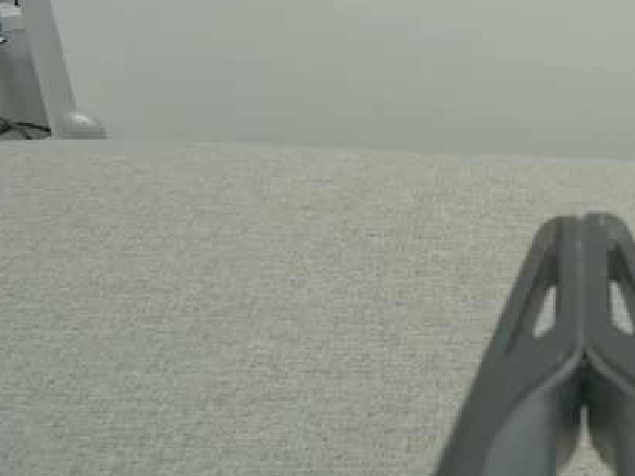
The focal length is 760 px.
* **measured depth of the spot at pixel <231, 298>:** 35 centimeters
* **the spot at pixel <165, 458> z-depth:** 28 centimeters
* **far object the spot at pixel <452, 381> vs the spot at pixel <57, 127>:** The spot at pixel <57, 127>
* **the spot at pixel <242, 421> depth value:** 29 centimeters
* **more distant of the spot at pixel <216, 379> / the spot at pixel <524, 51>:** The spot at pixel <524, 51>
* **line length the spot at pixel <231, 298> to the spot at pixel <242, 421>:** 7 centimeters
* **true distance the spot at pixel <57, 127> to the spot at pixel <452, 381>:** 62 centimeters
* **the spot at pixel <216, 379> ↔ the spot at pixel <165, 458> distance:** 4 centimeters
